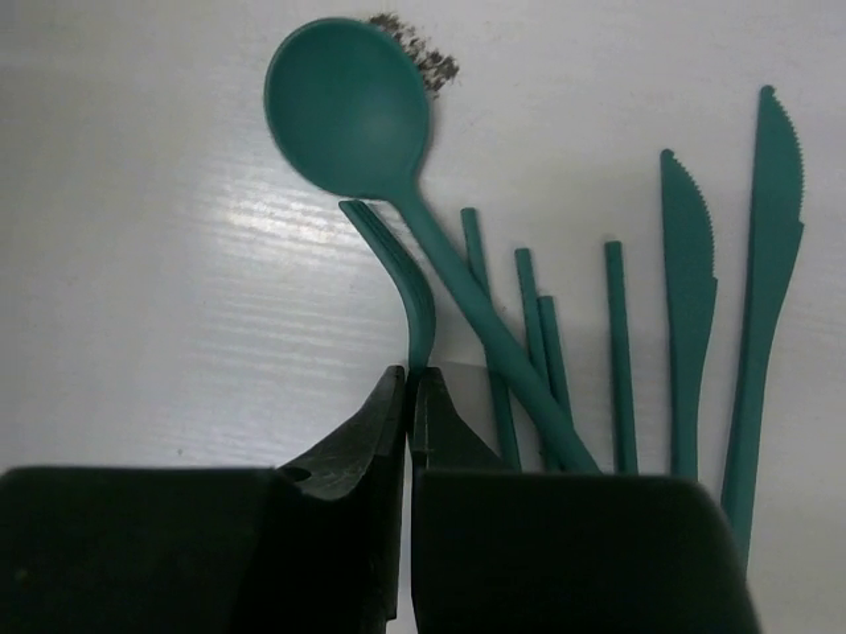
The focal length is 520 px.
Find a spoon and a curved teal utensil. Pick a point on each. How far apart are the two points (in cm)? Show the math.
Spoon: at (350, 106), depth ≈ 14.2 cm
Curved teal utensil: at (421, 297), depth ≈ 14.8 cm
Difference across the image ≈ 5.6 cm
Depth difference = 14.8 - 14.2 = 0.6 cm
Straight-line distance = √(difference across the image² + depth difference²) = √(5.6² + 0.6²) = 5.6 cm
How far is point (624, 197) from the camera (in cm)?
14.4
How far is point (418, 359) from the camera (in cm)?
15.0
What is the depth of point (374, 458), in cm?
8.2
